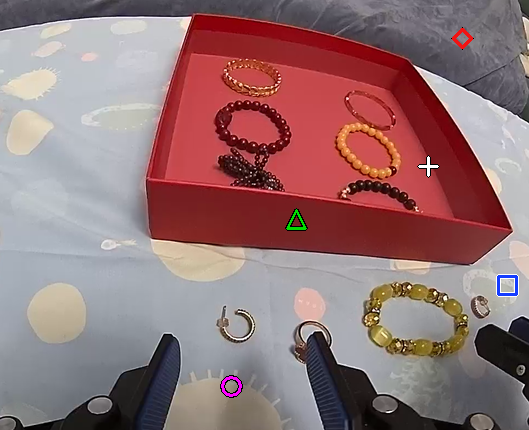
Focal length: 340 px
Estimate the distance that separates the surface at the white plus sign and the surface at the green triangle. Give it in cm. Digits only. 19.1
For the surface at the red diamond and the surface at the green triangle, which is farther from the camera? surface at the red diamond
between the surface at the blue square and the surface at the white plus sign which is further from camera surface at the white plus sign
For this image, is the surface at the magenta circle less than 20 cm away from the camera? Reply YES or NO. YES
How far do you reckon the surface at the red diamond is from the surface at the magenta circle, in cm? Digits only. 124.6
